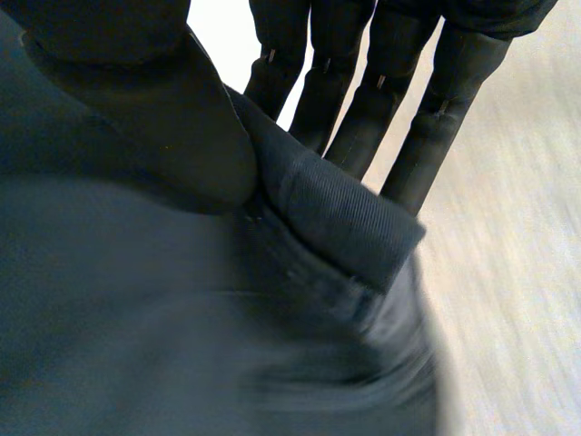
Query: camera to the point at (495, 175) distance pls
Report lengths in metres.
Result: About 0.571 m.
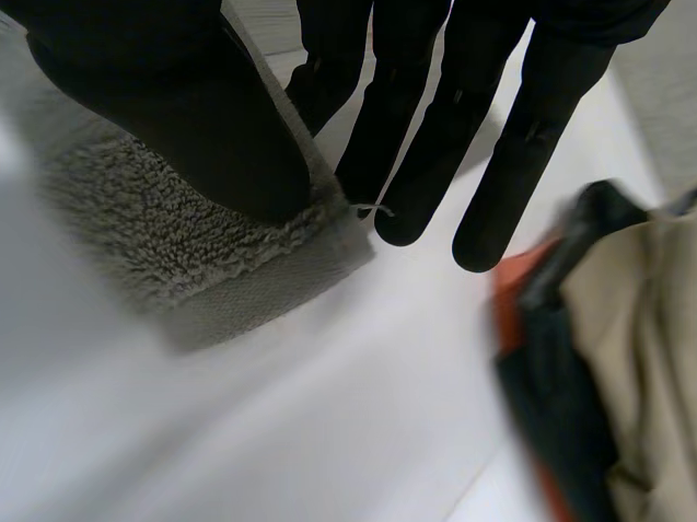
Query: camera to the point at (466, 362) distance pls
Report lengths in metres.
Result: About 0.269 m.
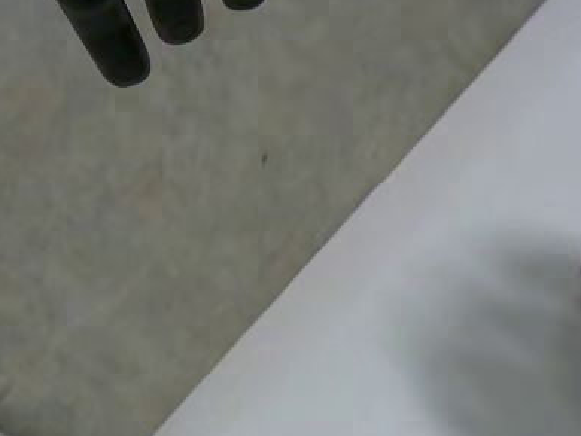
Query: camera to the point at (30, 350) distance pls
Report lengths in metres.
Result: About 0.582 m.
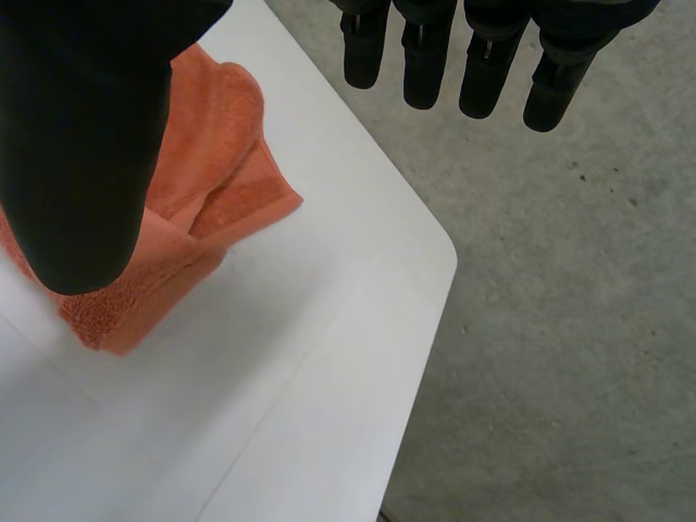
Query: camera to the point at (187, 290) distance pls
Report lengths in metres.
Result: About 0.310 m.
